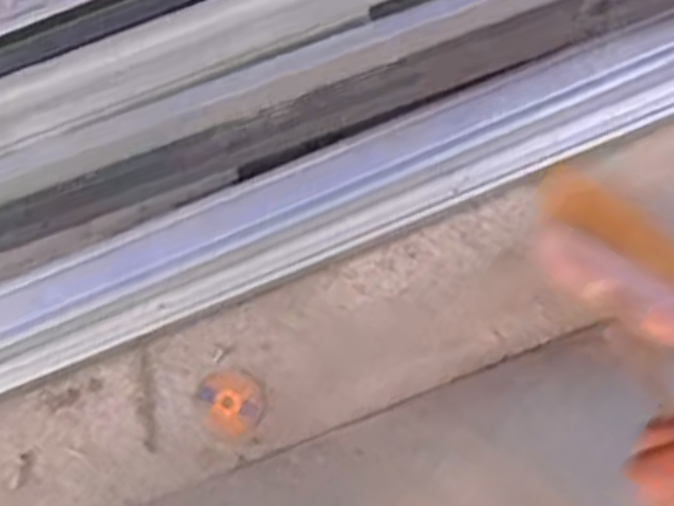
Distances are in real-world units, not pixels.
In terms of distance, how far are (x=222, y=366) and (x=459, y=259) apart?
1.055 feet

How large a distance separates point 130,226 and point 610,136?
59.7cm

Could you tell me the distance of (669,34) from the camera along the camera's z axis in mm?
1168

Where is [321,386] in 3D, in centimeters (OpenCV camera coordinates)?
(-1.9, 16.0, 115.3)

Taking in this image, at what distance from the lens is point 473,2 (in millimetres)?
1112

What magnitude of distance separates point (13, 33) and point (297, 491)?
0.619 m

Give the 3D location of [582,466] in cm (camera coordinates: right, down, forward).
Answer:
(28.8, 25.1, 113.7)

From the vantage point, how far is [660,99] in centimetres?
120.3

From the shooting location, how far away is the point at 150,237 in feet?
3.734

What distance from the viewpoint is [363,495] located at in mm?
1119

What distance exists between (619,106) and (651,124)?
0.053 m

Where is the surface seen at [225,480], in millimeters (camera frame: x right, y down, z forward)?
(-130, 264, 1108)

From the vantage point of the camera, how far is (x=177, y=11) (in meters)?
1.097

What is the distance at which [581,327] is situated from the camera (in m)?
1.170

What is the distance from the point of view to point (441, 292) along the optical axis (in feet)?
3.909

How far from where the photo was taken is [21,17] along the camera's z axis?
3.522ft

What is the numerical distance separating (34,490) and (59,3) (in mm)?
568

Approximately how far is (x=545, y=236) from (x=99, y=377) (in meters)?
0.557
